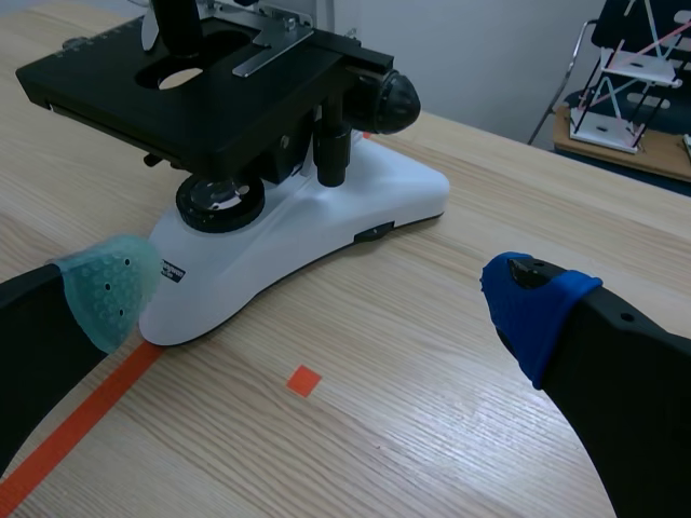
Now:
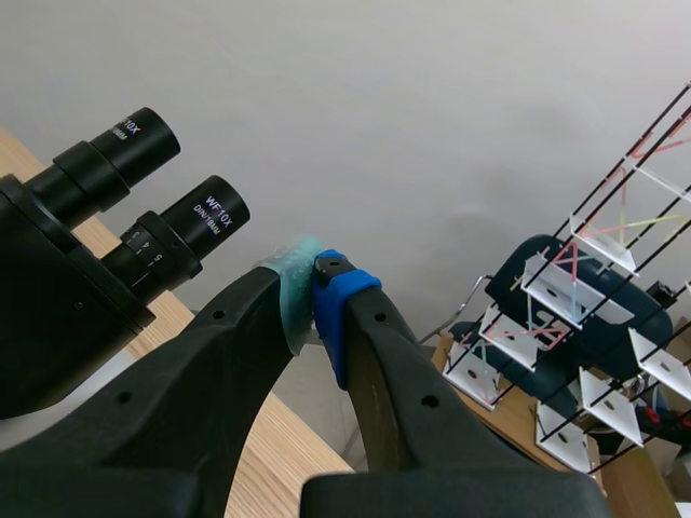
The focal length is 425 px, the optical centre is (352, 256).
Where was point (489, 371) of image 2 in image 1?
[620, 123]
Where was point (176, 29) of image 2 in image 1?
out of view
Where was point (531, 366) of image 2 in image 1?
[672, 80]
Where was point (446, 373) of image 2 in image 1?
[574, 133]
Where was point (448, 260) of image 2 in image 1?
[538, 38]
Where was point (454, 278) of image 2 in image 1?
[549, 59]
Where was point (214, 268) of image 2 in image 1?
hidden
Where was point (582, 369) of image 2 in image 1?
out of view
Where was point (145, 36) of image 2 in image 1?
out of view
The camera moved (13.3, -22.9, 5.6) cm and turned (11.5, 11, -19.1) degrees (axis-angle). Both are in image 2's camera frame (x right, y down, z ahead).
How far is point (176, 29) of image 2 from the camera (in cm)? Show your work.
Match in image 1: out of view, so can't triangulate
Depth: about 91.4 cm
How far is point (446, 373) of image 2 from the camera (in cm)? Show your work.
Match in image 1: (574, 133)
Lens distortion: small
Corrected for the turn = (574, 133) rotated by (-11.5, -11, 19.1) degrees = (488, 284)
Disparity in y = 284 - 373 = -89 px
Pixels from centre = 284 - 256 = 28 px
Depth = (focal length * move down - pixels from centre * move ahead) / disparity = (425 * (-22.9) - 28 * 5.6) / (-89) = (-9732.5 - 156.8) / (-89) = -9889.3 / (-89) = 111.1 cm
